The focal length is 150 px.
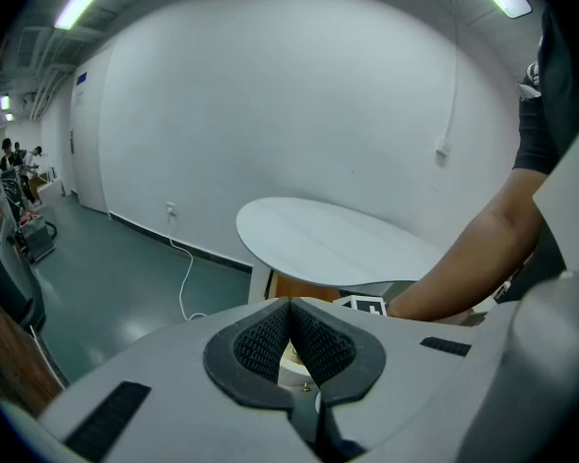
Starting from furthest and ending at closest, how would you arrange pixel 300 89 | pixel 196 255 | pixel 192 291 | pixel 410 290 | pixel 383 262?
pixel 196 255 → pixel 192 291 → pixel 300 89 → pixel 383 262 → pixel 410 290

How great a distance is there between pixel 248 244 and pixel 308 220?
0.971 feet

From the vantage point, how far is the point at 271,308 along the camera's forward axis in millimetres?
94

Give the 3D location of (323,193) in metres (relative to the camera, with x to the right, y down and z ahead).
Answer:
(0.205, -0.230, 0.866)

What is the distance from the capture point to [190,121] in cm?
71.1

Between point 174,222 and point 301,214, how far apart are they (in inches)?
45.49

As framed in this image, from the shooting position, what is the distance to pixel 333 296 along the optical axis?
49.6 centimetres

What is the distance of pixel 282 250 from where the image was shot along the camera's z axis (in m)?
0.392

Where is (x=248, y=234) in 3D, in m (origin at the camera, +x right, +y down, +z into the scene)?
(-0.115, 0.009, 0.411)

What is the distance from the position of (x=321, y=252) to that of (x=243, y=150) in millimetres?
744

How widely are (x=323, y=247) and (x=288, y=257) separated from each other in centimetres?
13.7

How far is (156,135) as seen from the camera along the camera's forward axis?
0.753 meters

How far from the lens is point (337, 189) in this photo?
844 millimetres

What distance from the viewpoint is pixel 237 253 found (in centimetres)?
116.8

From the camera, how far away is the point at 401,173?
29.32 inches

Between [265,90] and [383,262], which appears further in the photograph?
[265,90]

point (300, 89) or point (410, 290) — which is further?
point (300, 89)

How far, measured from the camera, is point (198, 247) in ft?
3.923

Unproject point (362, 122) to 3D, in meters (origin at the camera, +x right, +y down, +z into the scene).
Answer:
(0.403, -0.587, 0.648)

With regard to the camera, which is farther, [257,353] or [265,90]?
[265,90]

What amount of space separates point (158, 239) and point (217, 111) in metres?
1.332

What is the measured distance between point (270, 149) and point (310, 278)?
0.744 m

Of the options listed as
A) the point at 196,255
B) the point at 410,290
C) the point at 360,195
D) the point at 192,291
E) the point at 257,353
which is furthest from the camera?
the point at 196,255
